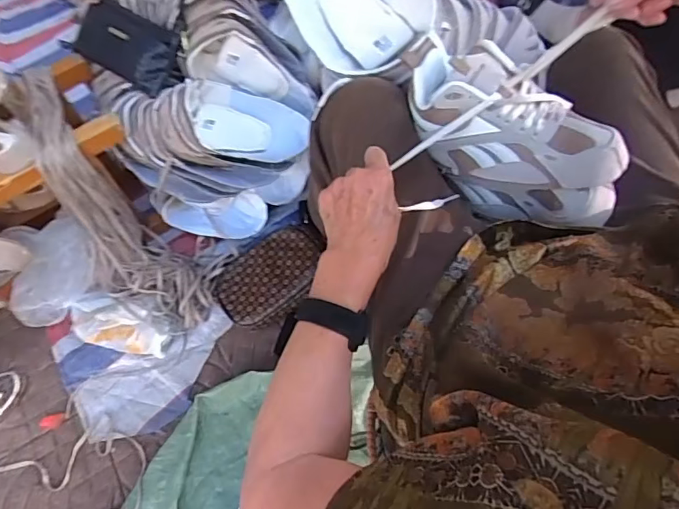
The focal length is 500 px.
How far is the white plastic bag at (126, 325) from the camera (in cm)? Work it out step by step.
Edge pixels: (70, 318), (169, 326)
True size ~ 19.0 cm
Size in the image = sqrt((169 - 70)**2 + (326 - 318)**2) = 99 px
Depth = focal length * true size / size in the image = 500 * 19.0 / 99 = 96.0 cm
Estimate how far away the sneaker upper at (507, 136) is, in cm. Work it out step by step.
Edge pixels: (413, 72), (610, 214)
True size ~ 27.5 cm
Size in the image = sqrt((610 - 413)**2 + (214 - 72)**2) = 243 px
Depth = focal length * true size / size in the image = 500 * 27.5 / 243 = 56.6 cm
